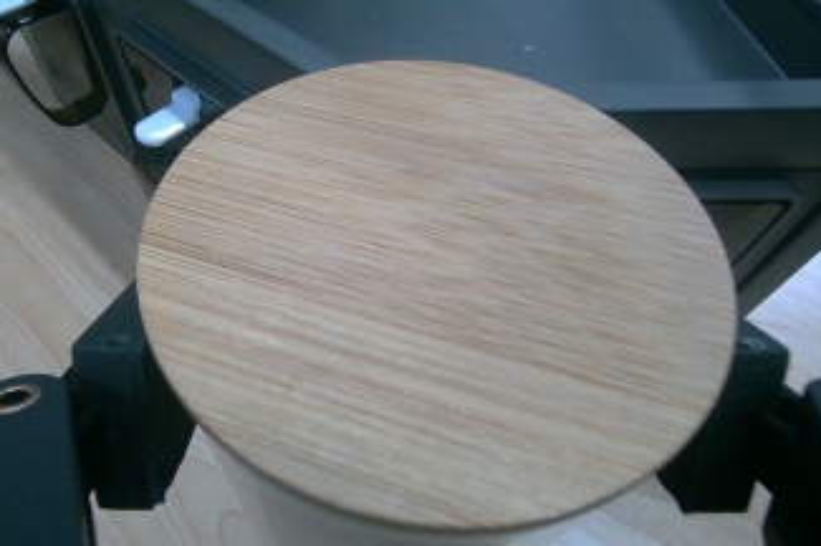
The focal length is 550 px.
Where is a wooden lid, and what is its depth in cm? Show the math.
Pixel: (435, 286)
Opposite edges: (145, 227), (728, 362)
Size in the image = sqrt((728 - 145)**2 + (362 - 227)**2) = 598 px
Real size ~ 7.7 cm
Depth = focal length * real size / size in the image = 550 * 7.7 / 598 = 7.1 cm
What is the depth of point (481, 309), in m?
0.069
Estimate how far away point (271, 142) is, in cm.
8.7
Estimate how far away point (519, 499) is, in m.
0.056
